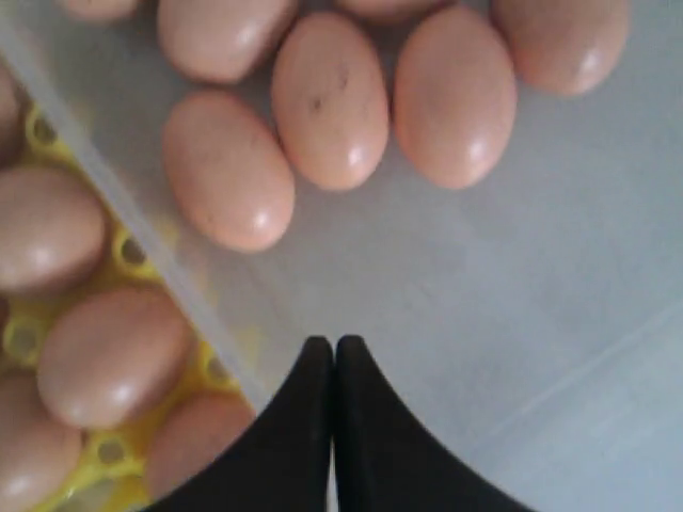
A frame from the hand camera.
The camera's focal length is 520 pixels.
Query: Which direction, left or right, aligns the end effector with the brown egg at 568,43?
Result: right
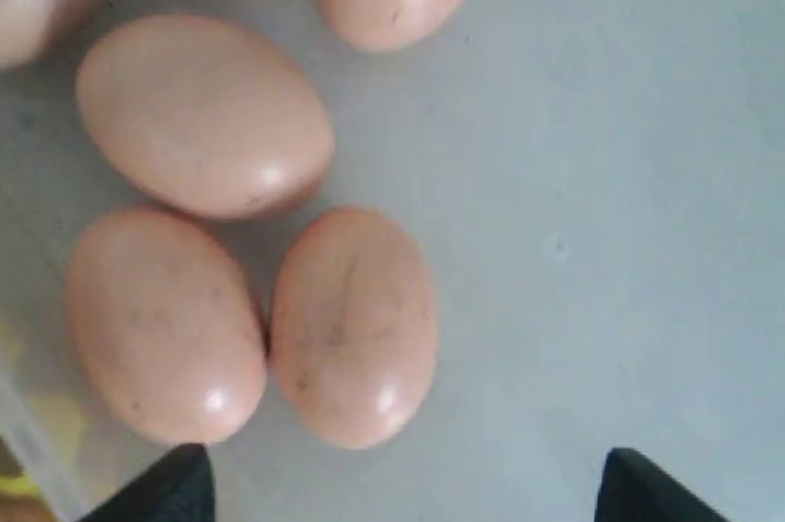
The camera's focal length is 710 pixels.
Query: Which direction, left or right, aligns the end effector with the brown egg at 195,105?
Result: left
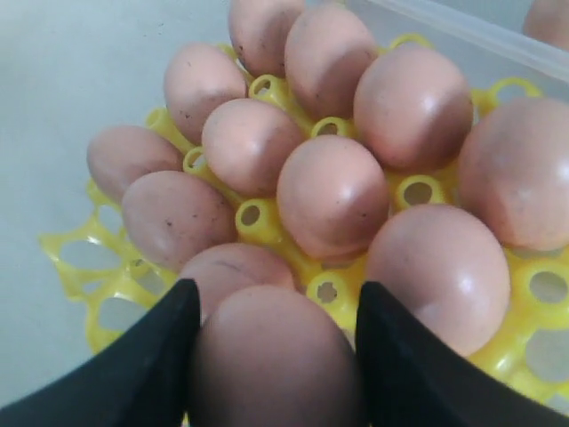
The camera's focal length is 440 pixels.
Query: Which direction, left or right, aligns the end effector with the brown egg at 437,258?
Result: right
